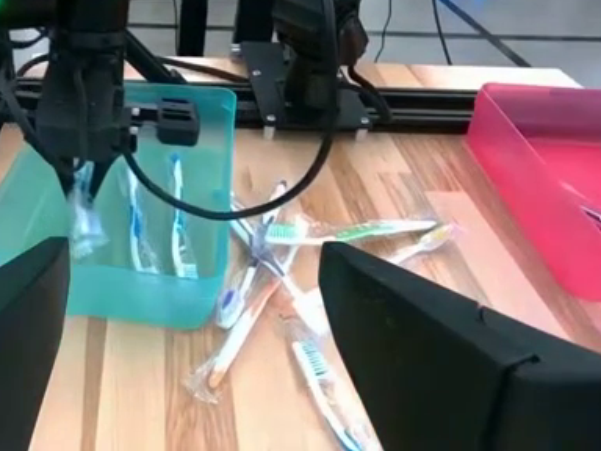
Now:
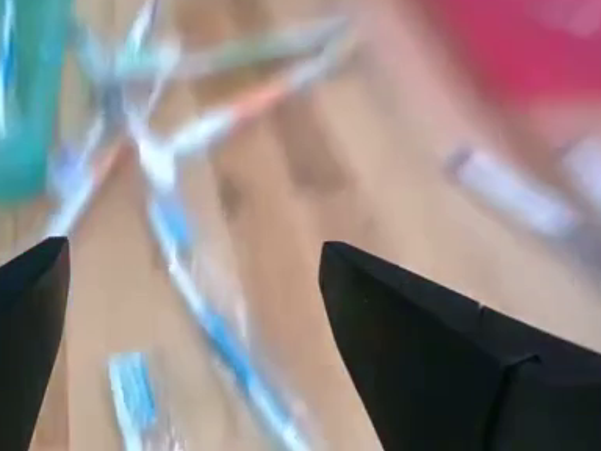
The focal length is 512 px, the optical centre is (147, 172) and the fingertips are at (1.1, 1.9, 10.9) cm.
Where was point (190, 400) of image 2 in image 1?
out of view
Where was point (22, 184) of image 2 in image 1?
[197, 314]
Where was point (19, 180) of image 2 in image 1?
[194, 311]
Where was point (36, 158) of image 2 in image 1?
[208, 296]
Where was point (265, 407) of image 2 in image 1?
out of view
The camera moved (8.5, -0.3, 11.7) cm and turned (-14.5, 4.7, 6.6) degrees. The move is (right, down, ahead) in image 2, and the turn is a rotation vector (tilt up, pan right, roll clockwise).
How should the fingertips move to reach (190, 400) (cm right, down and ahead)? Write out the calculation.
Same point in image 1: out of view, so can't triangulate
Depth: about 22.4 cm
Right of the camera = (x - centre x) * depth / focal length = (190 - 147) * 22.4 / 512 = 1.9 cm
Down from the camera = (y - centre y) * depth / focal length = (400 - 172) * 22.4 / 512 = 10.0 cm
From the fingertips = (right, down, depth) - fingertips = (1.9, 10.0, 22.4) - (1.1, 1.9, 10.9) = (0.8, 8.1, 11.5) cm
Between the fingers? no
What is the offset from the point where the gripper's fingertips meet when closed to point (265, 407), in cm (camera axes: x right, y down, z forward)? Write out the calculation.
Same point in image 1: out of view, so can't triangulate
Depth: about 22.2 cm
Right of the camera = (x - centre x) * depth / focal length = (265 - 147) * 22.2 / 512 = 5.1 cm
Down from the camera = (y - centre y) * depth / focal length = (407 - 172) * 22.2 / 512 = 10.2 cm
From the fingertips = (right, down, depth) - fingertips = (5.1, 10.2, 22.2) - (1.1, 1.9, 10.9) = (4.0, 8.3, 11.3) cm
Between the fingers? no
